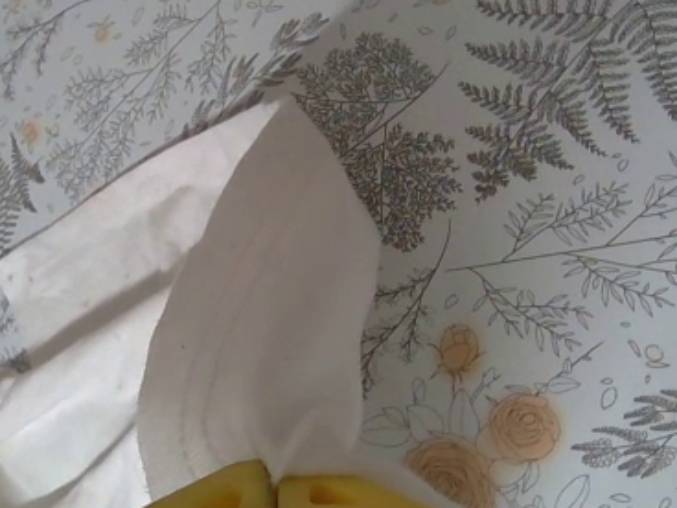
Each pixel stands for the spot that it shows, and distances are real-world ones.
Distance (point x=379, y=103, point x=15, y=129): 250 millimeters.
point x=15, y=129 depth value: 441 millimeters.
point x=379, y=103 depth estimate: 337 millimeters.
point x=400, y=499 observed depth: 81 millimeters.
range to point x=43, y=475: 390 millimeters.
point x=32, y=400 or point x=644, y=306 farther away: Point x=32, y=400.
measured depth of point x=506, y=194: 309 millimeters.
